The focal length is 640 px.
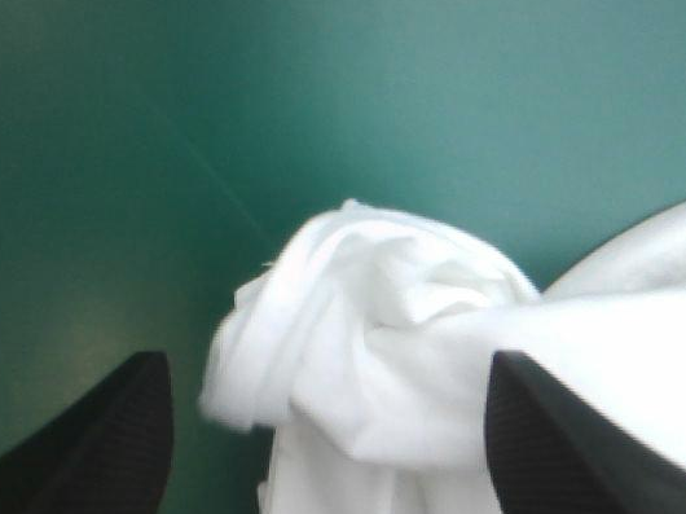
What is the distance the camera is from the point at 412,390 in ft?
0.47

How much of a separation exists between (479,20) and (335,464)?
0.13 meters

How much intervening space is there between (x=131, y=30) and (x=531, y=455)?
0.507ft

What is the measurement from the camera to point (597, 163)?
18.2 cm

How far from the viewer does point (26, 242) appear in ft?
0.63

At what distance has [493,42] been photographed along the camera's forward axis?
0.587ft

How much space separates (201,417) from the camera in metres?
0.20

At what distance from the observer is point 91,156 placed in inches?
7.34

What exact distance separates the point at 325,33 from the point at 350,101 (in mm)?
21

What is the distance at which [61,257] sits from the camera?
191mm

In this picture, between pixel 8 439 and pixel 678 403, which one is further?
pixel 8 439

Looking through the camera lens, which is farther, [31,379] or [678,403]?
[31,379]

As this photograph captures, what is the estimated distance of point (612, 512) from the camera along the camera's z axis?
0.244 ft

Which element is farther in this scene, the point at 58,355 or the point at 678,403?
the point at 58,355

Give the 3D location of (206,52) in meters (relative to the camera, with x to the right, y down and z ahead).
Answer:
(-0.039, -0.059, 0.182)

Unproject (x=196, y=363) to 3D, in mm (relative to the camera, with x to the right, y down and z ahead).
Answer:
(-44, 32, 193)

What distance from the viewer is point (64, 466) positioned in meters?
0.08

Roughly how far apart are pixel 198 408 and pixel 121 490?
10.1 centimetres

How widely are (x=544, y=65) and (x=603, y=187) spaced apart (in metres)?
0.04

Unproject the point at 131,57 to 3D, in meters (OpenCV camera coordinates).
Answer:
(-0.061, -0.058, 0.183)

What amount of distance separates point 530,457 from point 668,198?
0.372 feet
